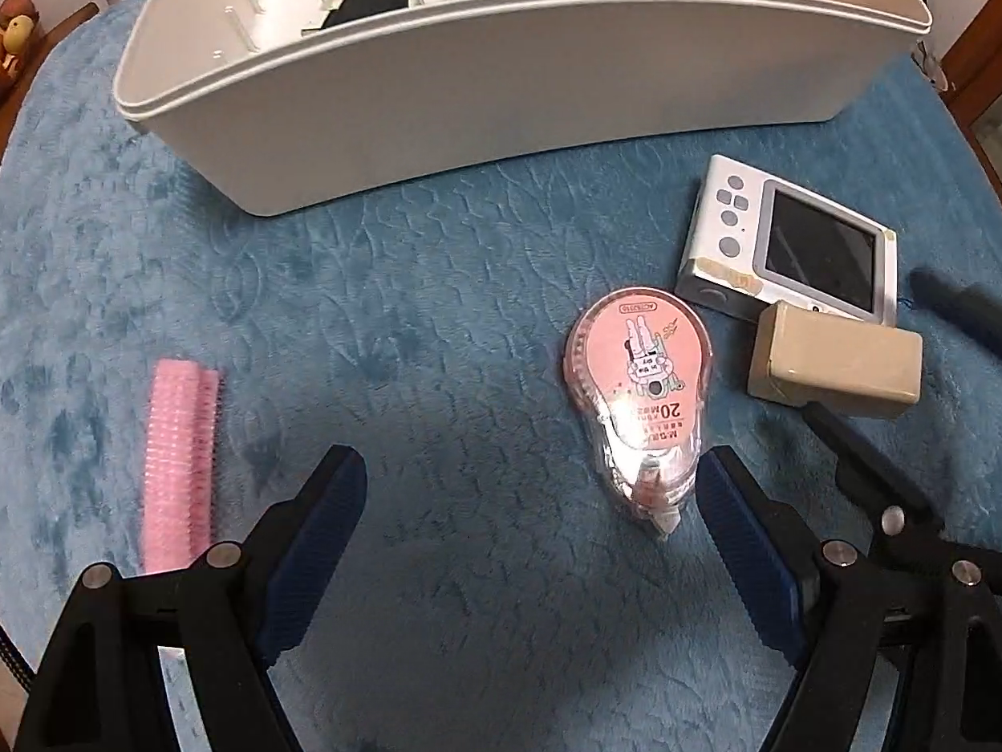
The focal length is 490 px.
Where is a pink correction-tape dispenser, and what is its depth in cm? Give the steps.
Pixel: (642, 388)
Edges: (622, 502), (645, 287)
Span in pixels = sqrt((645 - 622)^2 + (502 - 287)^2) = 216 px
Actual span ≈ 6.7 cm
Distance from the camera = focal length * actual span / span in pixels = 490 * 6.7 / 216 = 15.2 cm
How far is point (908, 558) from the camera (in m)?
0.09
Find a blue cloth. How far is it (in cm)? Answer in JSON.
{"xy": [405, 307], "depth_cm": 16.7}
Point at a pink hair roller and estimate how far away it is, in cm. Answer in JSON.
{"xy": [180, 460], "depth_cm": 12.7}
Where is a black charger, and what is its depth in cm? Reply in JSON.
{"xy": [373, 2], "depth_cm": 18.5}
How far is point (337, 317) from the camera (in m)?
0.17
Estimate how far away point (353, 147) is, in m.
0.15
